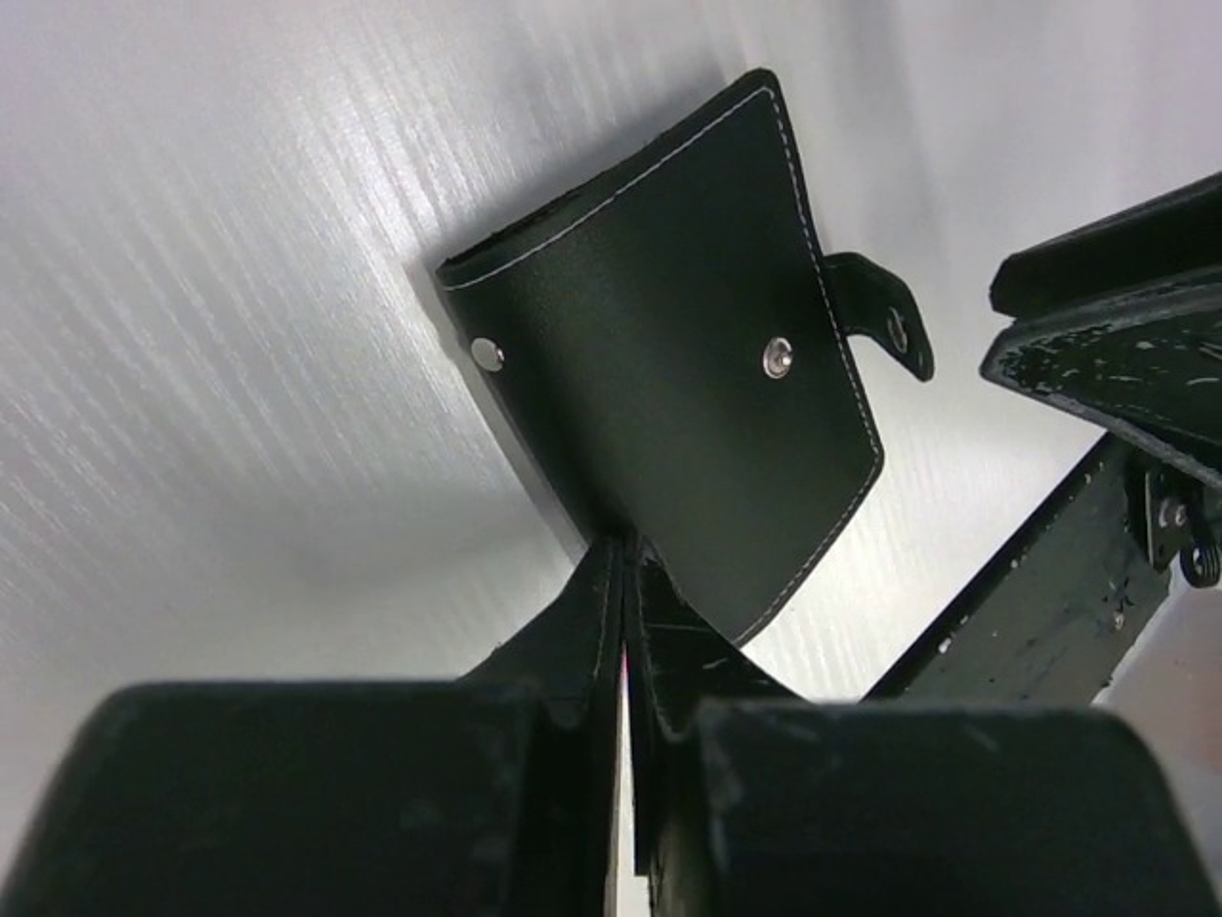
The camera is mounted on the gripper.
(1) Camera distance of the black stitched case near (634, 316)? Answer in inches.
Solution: 5.5
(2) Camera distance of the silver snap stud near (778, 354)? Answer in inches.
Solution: 6.4
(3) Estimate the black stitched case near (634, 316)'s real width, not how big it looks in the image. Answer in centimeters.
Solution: 8.2
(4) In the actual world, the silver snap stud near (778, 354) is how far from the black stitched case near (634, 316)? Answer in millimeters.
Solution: 40
